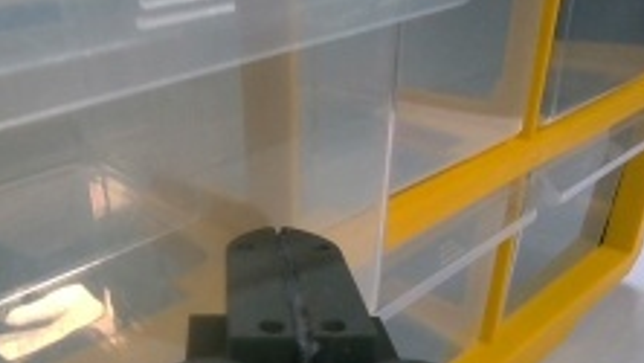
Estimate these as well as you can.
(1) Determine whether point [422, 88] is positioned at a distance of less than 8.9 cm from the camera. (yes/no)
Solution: No.
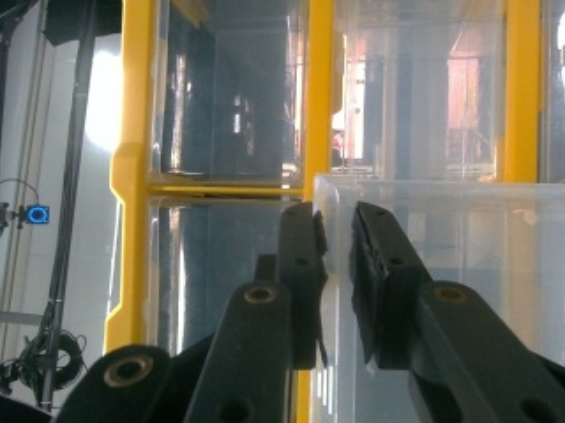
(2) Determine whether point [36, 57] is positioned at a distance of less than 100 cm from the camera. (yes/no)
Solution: No.
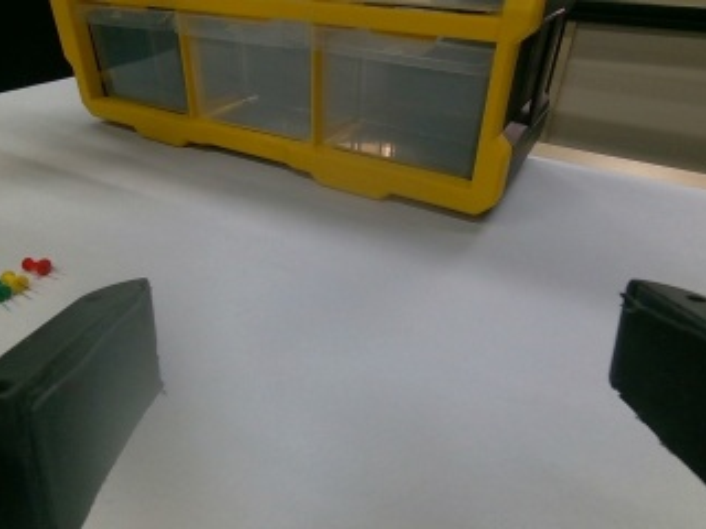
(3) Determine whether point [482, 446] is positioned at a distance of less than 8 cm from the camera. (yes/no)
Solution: No.
